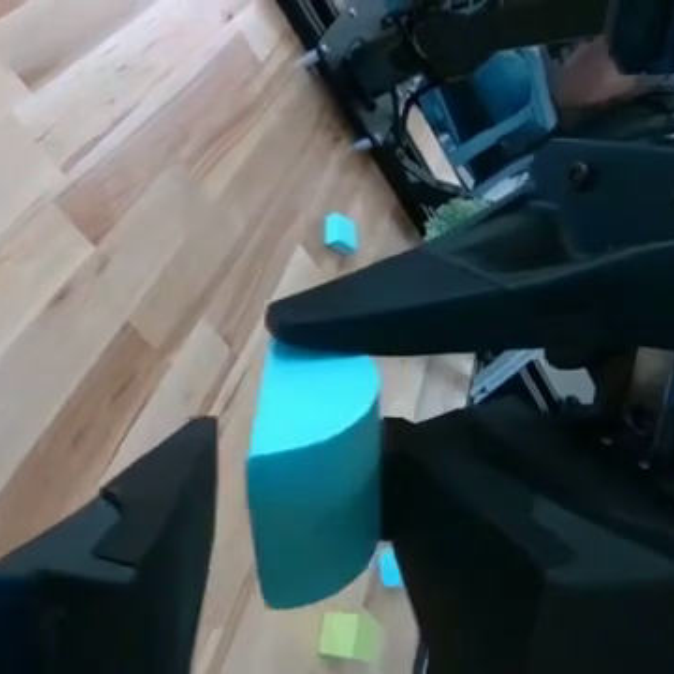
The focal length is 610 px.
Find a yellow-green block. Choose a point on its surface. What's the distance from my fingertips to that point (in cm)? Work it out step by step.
Where the fingertips would meet: at (309, 448), depth ≈ 11.0 cm
Yellow-green block: at (351, 630), depth ≈ 44.1 cm
Ahead = object depth - fingertip depth = 44.1 - 11.0 = 33.1 cm
Right of the fingertips ≈ 6.2 cm
Down from the fingertips ≈ 19.1 cm
Straight-line distance = sqrt(ahead^2 + right^2 + down^2) = sqrt(33.1^2 + 6.2^2 + 19.1^2) = 38.7 cm
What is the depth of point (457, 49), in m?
0.56
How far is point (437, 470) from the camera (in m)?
0.08
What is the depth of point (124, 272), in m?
0.39
